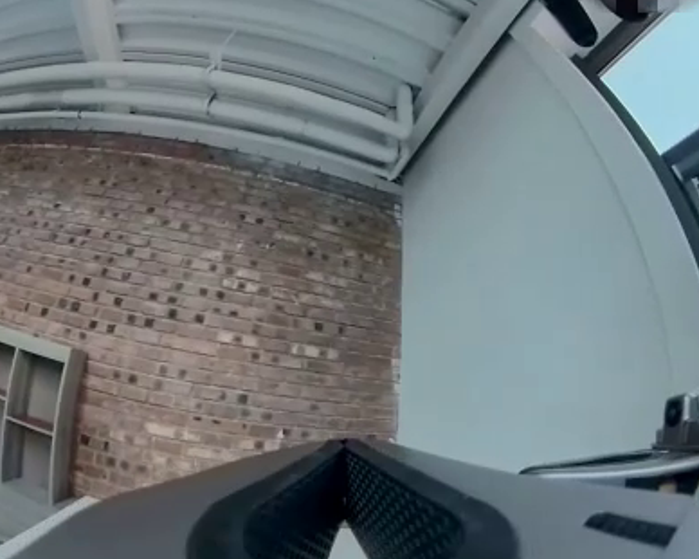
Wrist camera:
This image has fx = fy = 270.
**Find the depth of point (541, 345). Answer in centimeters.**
About 69.0 centimeters.

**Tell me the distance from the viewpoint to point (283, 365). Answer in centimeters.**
106.3 centimeters from the camera.

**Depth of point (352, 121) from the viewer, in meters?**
Point (352, 121) sits about 1.198 meters away.

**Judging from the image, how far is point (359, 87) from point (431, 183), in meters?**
Just about 0.674 meters.

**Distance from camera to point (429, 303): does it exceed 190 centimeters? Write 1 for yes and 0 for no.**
0

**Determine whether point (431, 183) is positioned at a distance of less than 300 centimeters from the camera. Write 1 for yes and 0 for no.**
1

